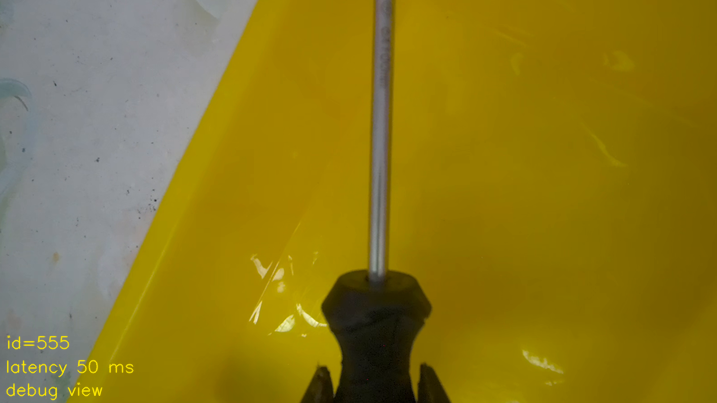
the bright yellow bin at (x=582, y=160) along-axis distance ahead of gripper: 0.05 m
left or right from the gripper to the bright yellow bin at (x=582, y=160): right
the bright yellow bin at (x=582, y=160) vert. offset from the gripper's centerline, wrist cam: up by 0.05 m
